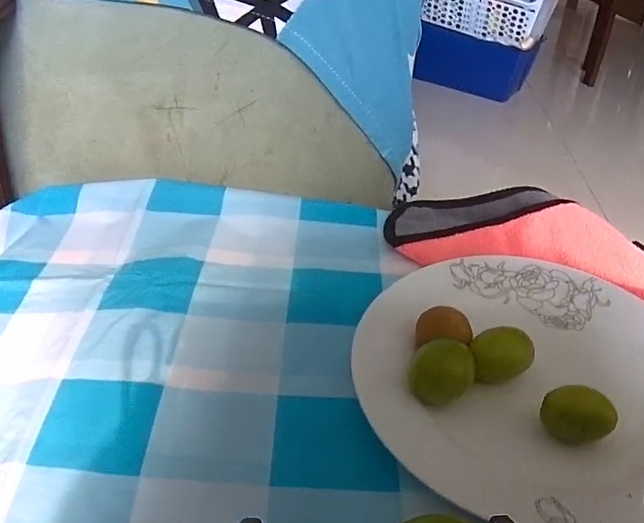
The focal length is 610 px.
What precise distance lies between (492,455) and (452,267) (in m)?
0.137

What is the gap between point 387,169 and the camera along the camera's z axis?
0.460m

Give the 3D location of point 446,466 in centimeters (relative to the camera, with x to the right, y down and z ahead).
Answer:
(5.2, 8.5, 24.0)

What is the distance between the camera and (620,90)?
2193 millimetres

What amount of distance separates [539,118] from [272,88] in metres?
1.474

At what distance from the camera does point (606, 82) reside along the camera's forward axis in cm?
224.7

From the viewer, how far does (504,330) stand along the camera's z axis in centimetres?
29.2

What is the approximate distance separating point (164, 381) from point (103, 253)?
14.0 centimetres

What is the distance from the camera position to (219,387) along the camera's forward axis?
291 millimetres

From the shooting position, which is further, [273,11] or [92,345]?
[273,11]

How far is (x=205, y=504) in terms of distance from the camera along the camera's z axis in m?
0.232

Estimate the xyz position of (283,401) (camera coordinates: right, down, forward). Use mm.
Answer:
(-19, 67, 287)

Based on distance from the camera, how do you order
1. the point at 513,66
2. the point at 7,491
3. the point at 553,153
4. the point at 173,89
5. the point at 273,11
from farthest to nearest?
the point at 513,66
the point at 553,153
the point at 173,89
the point at 273,11
the point at 7,491

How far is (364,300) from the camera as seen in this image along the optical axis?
0.363 metres

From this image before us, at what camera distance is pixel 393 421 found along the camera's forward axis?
26.0 cm

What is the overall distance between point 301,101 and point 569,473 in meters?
0.301

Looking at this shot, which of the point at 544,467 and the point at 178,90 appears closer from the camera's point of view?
the point at 544,467

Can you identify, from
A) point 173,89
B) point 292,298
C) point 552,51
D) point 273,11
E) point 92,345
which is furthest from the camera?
point 552,51

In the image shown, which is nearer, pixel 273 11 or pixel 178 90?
pixel 273 11

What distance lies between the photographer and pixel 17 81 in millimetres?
420

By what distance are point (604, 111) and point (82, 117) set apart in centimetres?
189.2

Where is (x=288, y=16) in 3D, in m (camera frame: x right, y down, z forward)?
(-0.025, -0.167, 0.389)

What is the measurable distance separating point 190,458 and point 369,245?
0.691 ft
